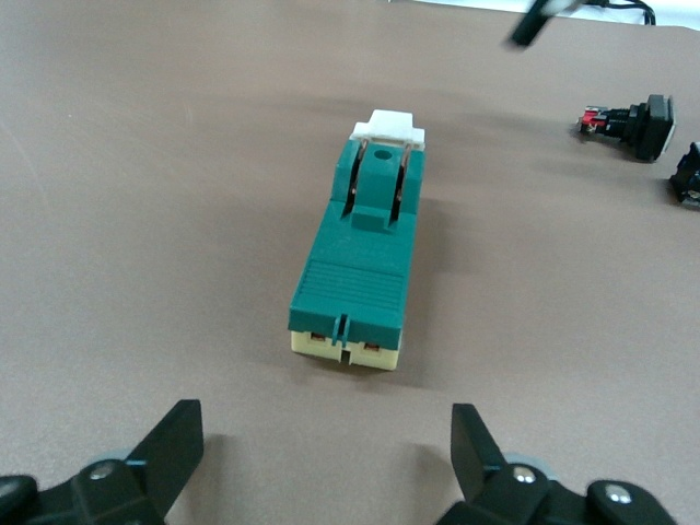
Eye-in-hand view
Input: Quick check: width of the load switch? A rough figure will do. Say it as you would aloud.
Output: forty-three millimetres
